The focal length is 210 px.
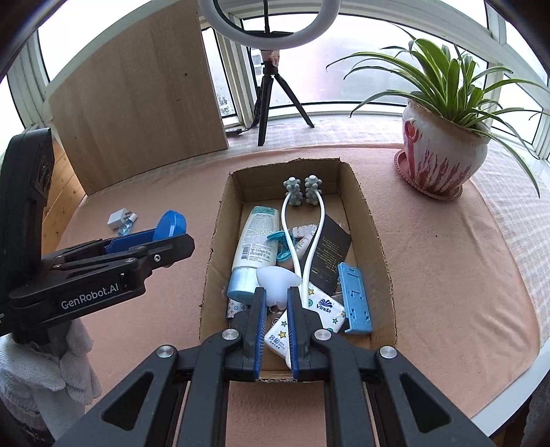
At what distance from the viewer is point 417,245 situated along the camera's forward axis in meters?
0.249

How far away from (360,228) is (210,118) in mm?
395

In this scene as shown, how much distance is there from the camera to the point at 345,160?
1.212 ft

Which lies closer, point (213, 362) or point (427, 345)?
point (213, 362)

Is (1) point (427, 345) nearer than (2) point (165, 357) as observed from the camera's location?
No

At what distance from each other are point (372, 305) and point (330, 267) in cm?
6.6

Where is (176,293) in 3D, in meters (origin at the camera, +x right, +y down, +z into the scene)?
(-0.138, 0.076, 0.266)

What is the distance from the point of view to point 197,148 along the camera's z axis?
0.457m

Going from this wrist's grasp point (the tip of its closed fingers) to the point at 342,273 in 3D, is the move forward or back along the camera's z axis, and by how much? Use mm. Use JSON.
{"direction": "forward", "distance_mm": 91}

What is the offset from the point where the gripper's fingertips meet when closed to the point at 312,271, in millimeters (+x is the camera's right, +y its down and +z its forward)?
(39, -1, 97)

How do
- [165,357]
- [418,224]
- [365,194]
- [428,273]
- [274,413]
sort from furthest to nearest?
[365,194] > [418,224] > [428,273] > [274,413] > [165,357]

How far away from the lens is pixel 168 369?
0.057m

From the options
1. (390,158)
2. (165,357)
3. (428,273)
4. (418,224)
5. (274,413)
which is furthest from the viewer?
(390,158)

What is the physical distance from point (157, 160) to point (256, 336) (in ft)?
1.806

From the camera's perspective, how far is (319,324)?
8.7 centimetres

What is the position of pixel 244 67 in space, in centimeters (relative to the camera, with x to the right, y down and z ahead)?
(-7.7, -41.6, 38.8)

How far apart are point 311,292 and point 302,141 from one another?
35.9 cm

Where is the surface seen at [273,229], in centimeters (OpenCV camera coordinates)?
(-0.3, -1.1, 25.7)

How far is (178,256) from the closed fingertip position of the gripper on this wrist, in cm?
8.0

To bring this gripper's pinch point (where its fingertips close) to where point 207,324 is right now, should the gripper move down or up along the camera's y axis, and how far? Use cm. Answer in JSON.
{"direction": "down", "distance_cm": 4.3}

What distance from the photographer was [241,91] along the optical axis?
430 mm

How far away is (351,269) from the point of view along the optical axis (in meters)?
0.229

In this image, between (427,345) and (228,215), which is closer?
(427,345)

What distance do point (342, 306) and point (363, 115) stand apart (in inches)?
21.35

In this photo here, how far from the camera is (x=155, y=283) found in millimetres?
280

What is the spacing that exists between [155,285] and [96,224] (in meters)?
0.331

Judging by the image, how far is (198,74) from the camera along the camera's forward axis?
1.082 feet
